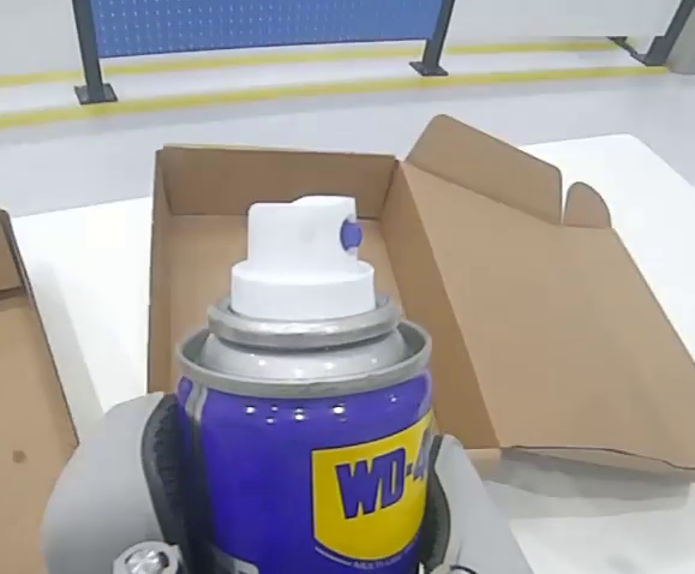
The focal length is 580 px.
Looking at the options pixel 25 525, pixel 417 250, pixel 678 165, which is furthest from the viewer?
pixel 678 165

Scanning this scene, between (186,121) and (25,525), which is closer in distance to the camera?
(25,525)

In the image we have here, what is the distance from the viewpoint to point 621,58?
3.433m

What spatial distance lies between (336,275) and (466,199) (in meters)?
0.496

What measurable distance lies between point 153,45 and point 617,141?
6.702ft

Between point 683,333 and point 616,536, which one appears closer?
point 616,536

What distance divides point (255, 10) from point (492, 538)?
266.5 cm

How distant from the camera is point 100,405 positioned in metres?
0.396

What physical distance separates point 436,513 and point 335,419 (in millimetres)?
35

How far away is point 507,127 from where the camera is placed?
103.97 inches

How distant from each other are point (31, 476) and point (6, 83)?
91.07 inches

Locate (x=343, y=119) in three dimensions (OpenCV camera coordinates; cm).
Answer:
(-1.8, -63.7, 248.7)

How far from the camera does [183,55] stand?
2480 mm

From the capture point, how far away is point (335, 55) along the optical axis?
2.834 m

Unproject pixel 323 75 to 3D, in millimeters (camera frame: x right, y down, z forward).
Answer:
(-106, -870, 2709)

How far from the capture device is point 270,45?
2.618m

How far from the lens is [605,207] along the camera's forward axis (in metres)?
0.662

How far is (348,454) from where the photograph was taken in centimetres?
9.1

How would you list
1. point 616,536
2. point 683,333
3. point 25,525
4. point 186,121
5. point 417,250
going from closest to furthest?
point 25,525, point 616,536, point 417,250, point 683,333, point 186,121

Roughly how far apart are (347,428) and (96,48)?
2.523 metres

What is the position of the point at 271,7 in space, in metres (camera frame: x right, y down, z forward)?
(-0.298, -1.058, 2.524)

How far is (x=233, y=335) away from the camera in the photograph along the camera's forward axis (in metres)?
0.097
